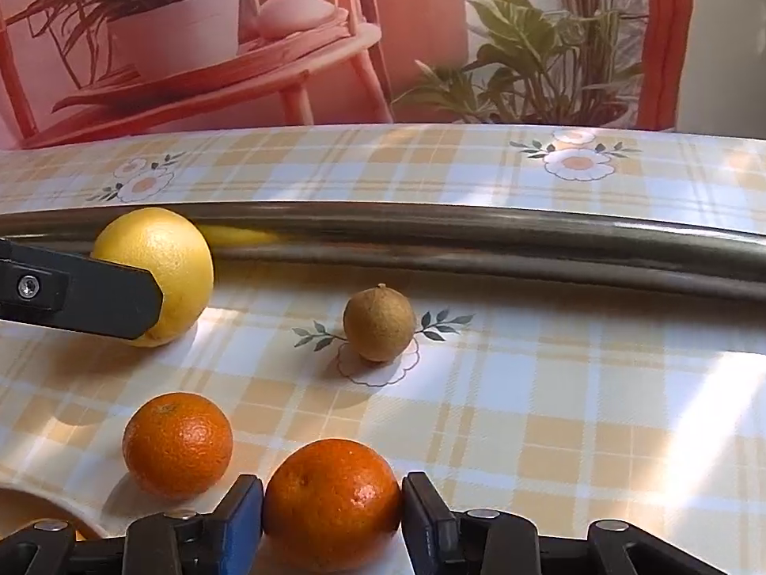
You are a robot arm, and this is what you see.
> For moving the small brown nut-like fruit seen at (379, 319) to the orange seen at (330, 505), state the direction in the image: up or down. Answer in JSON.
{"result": "down"}
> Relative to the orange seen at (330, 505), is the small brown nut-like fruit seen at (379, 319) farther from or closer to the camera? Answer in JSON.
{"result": "farther"}
